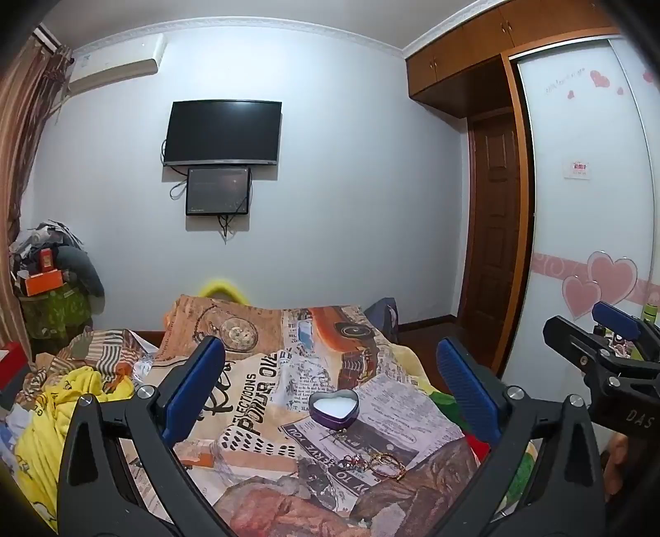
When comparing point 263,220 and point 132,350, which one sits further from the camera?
point 263,220

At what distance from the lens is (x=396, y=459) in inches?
12.14

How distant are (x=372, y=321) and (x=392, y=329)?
0.477ft

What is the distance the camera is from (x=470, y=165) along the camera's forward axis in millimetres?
1939

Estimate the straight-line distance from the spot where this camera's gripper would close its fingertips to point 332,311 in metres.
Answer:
0.925

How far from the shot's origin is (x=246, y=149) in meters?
1.350

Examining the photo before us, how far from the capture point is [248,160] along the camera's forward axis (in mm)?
1371

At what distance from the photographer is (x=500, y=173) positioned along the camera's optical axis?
5.424ft

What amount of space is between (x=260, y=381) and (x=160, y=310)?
4.255ft

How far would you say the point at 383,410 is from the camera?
17.94 inches

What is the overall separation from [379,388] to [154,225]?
5.013 ft

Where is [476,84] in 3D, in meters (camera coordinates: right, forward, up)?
(1.030, 1.224, 1.289)

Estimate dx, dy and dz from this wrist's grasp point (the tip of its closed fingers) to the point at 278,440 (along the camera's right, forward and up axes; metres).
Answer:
(-0.090, 0.225, -0.263)

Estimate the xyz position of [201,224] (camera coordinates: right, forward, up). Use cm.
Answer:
(-79.7, 140.6, 26.0)

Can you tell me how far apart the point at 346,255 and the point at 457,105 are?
1.627 metres

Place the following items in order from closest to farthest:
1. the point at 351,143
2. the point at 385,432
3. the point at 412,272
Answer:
the point at 385,432 → the point at 351,143 → the point at 412,272

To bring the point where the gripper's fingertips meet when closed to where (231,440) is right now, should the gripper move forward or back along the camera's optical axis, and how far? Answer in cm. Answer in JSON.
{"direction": "forward", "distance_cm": 17.1}

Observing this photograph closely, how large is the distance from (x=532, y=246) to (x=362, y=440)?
1215 mm

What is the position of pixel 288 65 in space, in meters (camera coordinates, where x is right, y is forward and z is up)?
(-0.301, 1.366, 1.421)

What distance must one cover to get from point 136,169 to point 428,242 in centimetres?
226.8

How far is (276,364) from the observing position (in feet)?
1.904

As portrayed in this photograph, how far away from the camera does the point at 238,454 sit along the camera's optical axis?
0.279 m

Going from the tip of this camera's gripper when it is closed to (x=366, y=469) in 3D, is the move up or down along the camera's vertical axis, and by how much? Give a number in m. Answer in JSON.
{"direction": "down", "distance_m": 0.275}

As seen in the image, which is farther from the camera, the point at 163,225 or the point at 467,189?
the point at 467,189

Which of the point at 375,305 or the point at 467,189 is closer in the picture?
the point at 375,305

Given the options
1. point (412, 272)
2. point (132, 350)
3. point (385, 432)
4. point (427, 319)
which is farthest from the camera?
point (427, 319)

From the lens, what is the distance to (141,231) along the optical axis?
4.142ft
